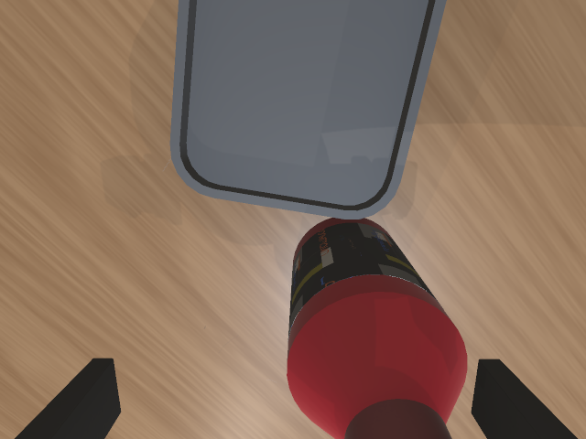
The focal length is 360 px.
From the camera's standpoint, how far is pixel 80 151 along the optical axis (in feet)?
0.675

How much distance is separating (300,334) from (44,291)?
7.71 inches

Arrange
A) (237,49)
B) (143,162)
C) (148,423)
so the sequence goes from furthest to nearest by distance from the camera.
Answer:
(148,423) > (143,162) > (237,49)

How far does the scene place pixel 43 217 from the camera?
0.714ft

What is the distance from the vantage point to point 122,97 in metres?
0.196

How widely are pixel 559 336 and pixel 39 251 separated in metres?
0.338

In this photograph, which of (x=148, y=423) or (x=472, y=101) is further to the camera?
(x=148, y=423)

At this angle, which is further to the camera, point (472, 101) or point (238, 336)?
point (238, 336)

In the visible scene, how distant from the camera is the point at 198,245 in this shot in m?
0.221

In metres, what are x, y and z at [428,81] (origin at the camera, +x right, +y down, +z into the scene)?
(0.072, -0.074, 0.190)

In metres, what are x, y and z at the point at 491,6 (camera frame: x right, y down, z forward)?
(0.100, -0.107, 0.180)

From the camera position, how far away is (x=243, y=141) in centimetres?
19.9

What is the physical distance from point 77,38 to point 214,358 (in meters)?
0.207

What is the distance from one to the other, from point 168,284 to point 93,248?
51 millimetres

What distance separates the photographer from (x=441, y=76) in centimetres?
19.0

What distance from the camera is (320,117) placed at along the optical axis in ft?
0.637

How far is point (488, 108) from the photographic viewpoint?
0.635ft
